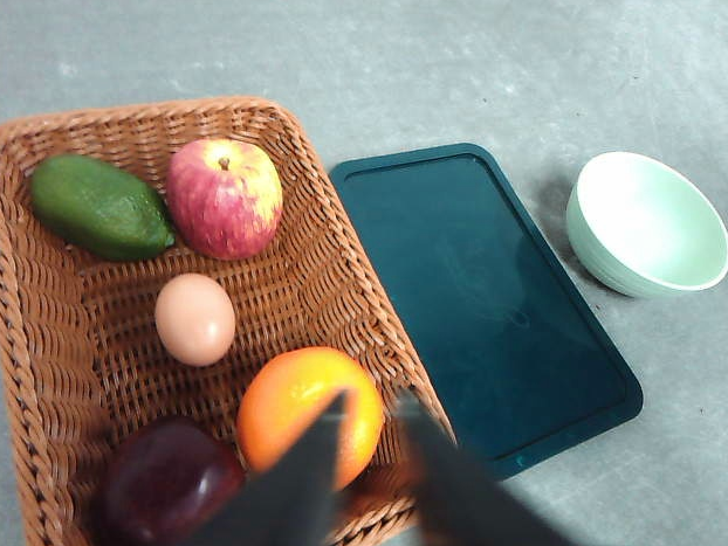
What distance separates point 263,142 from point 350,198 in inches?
3.31

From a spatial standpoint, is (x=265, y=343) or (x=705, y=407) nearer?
(x=265, y=343)

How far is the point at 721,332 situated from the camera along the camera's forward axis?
1.507ft

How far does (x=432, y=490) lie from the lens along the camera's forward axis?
81 millimetres

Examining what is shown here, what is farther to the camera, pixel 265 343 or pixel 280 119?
pixel 280 119

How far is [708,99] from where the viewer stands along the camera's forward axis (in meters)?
0.651

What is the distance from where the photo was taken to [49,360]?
0.275 m

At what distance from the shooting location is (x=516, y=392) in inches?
14.89

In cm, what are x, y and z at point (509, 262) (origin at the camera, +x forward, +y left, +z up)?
(43.9, -12.1, 0.9)

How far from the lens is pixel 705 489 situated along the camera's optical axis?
37.5 centimetres

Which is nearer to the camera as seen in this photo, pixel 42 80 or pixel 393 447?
pixel 393 447

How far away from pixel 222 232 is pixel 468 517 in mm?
277

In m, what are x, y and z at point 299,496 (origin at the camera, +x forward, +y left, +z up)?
(0.080, 0.010, -0.033)

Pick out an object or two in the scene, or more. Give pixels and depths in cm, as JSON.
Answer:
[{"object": "egg", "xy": [194, 318], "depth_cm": 30.1}, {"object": "basket", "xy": [59, 380], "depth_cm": 27.5}]

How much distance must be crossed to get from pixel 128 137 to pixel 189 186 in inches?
3.00

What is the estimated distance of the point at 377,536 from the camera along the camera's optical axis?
25.2 cm

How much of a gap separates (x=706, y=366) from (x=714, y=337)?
3.5 centimetres

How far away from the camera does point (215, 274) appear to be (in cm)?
36.4
